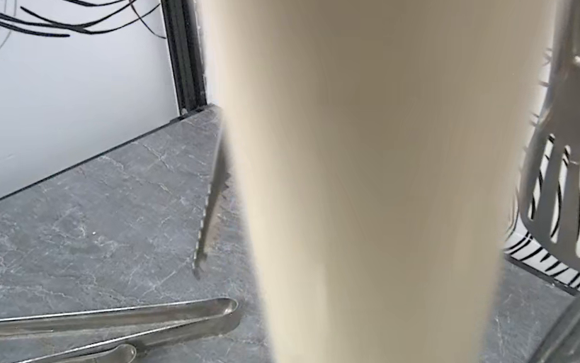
Input: What's the range from the camera to the surface at 146,320?
[A] 10 inches [B] 7 inches [C] 16 inches [D] 4 inches
Output: [C] 16 inches
Input: Camera-to-surface at 136,348 range?
[A] 31 inches [B] 15 inches
Output: [B] 15 inches
Input: Depth reading at the surface at 169,42?
[A] 27 inches [B] 13 inches [C] 38 inches [D] 18 inches
Output: [A] 27 inches
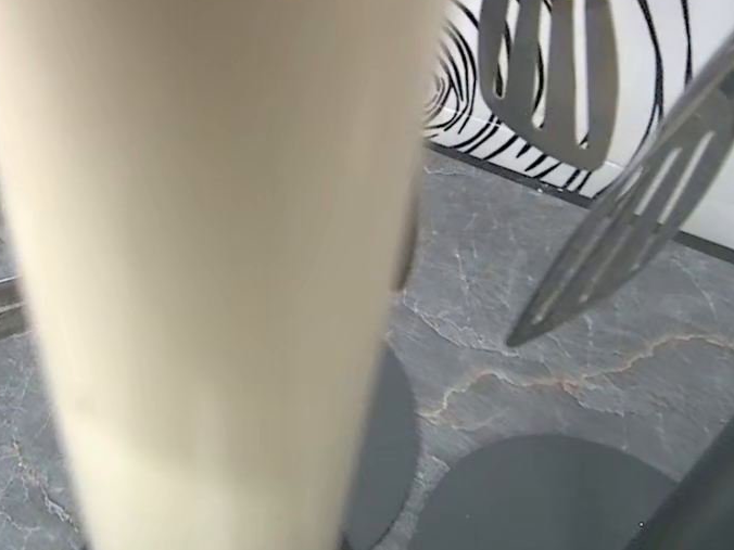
Input: What's the range from the camera to the surface at 547,525?
[A] 36 inches [B] 13 inches [C] 22 inches [D] 8 inches
Output: [B] 13 inches
Input: Camera-to-surface at 7,325 range?
[A] 9 inches [B] 14 inches [C] 23 inches [D] 38 inches
Output: [B] 14 inches
Input: Depth reading at the surface at 437,420?
[A] 7 inches [B] 5 inches [C] 10 inches [D] 14 inches
Output: [D] 14 inches
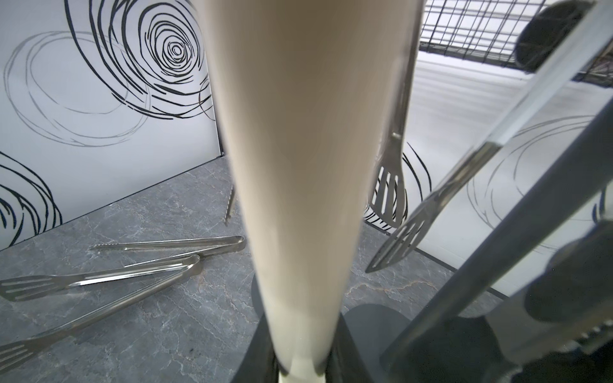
Input: What's the range from the camera to the surface at 255,294?
[A] 13 inches [B] 25 inches
Output: [A] 13 inches
Input: Camera-to-surface at 165,100 range?
[A] 20 inches [B] 89 inches [C] 33 inches [D] 54 inches
Output: [A] 20 inches
Input: Depth reading at the surface at 324,300? (in inches) A rough figure will do.
Output: 2 inches
